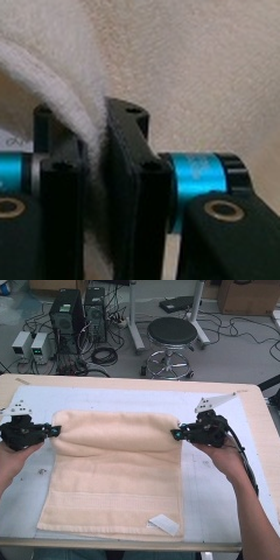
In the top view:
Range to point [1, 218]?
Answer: The distance from the camera to point [1, 218] is 2.6 inches.
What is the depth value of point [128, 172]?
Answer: Point [128, 172] appears at a camera distance of 3.3 inches.
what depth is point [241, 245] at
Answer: As far as I can tell, point [241, 245] is 2.7 inches from the camera.
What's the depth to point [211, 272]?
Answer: From the viewpoint of this photo, point [211, 272] is 2.7 inches away.
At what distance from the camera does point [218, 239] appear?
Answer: Measured from the camera, point [218, 239] is 2.8 inches away.
